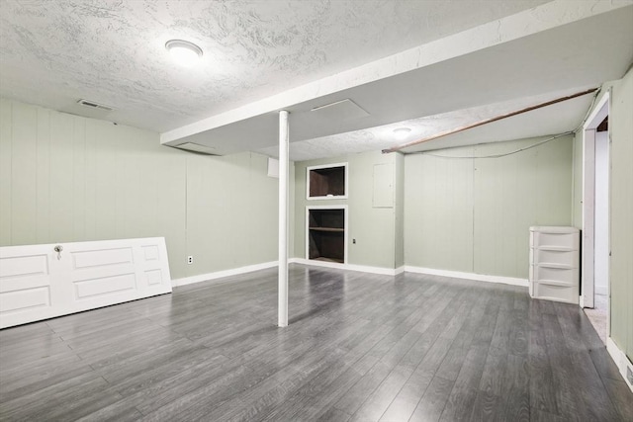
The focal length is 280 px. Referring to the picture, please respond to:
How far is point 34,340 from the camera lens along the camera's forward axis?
264 centimetres

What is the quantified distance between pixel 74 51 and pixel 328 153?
14.3 ft

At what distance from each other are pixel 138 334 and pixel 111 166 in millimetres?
2449

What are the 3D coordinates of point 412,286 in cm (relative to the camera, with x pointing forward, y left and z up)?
(459, -156, -122)

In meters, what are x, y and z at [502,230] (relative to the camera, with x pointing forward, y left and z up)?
(4.72, -3.10, -0.33)

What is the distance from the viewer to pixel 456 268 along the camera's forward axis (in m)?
5.16

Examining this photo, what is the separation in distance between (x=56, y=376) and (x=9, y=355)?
74 centimetres

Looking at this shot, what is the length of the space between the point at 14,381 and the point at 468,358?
131 inches

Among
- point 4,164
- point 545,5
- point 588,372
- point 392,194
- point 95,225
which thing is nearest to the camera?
point 545,5

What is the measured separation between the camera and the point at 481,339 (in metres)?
2.66

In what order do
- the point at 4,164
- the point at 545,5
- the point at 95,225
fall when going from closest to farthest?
1. the point at 545,5
2. the point at 4,164
3. the point at 95,225

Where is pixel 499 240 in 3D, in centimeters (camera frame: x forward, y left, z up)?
(474, -306, -50)

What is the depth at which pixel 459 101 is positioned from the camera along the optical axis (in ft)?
8.64

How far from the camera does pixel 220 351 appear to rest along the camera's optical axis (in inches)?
94.8

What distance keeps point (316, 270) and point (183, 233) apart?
2.65 m

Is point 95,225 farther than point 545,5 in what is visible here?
Yes

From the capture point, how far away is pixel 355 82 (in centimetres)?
239

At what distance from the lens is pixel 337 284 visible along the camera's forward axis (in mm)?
4754

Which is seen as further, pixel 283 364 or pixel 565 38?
pixel 283 364

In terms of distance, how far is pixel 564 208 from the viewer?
4.30 metres

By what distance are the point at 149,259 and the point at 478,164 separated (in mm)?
5540

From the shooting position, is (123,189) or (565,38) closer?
(565,38)

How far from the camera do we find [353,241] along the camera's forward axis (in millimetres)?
6016
